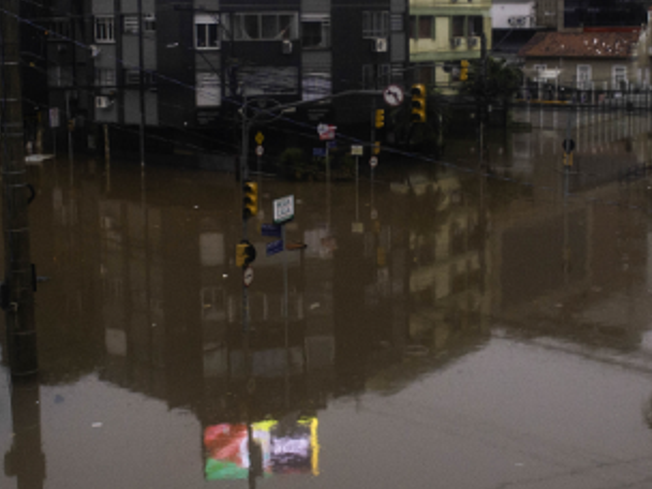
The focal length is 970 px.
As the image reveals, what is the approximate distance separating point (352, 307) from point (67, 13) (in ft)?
103

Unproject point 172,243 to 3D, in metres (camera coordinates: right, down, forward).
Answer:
(-4.63, -0.09, 30.03)

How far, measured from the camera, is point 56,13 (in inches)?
1960

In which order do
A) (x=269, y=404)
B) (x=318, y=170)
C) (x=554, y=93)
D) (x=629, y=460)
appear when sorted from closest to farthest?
(x=629, y=460) → (x=269, y=404) → (x=318, y=170) → (x=554, y=93)

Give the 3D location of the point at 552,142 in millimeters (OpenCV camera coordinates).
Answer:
(12156, -5463, 51201)

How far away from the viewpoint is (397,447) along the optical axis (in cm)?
1541

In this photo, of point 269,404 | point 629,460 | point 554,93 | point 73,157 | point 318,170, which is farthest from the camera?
point 554,93

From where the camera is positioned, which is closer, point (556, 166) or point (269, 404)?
point (269, 404)

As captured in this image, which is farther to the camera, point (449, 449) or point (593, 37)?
point (593, 37)

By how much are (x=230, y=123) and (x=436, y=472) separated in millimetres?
28911

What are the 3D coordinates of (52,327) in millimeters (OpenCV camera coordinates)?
(-6019, 1764, 22247)

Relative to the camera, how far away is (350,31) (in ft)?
140

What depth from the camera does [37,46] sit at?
5263 cm

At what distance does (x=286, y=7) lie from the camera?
135 ft

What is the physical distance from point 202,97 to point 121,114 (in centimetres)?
470

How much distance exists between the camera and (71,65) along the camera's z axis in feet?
157

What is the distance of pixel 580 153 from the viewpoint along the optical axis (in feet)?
156

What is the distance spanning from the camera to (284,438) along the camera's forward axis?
52.5 ft

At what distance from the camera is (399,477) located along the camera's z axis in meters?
14.4

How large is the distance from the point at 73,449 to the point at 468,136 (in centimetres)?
3930

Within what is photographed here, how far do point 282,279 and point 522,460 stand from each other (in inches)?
466

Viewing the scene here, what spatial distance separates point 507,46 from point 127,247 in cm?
5004

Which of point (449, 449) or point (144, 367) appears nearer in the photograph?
point (449, 449)
